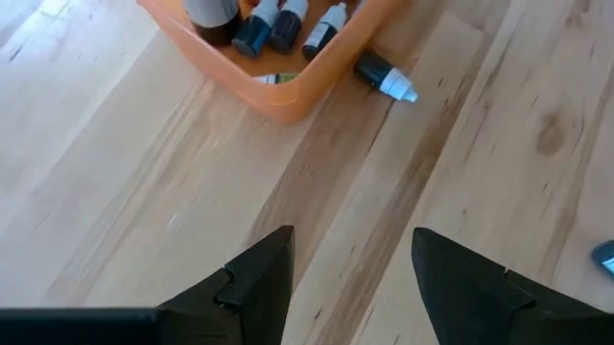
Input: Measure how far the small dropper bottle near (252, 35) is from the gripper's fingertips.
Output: 7.0in
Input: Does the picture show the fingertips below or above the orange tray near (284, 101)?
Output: below
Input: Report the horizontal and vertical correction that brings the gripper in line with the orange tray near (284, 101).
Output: 1.4in to the left / 1.4in up
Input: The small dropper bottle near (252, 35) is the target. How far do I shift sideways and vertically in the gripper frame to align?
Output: 2.5in to the left / 3.0in up
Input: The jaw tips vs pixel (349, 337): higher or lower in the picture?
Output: higher
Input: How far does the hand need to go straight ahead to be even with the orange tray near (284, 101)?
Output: 3.9in
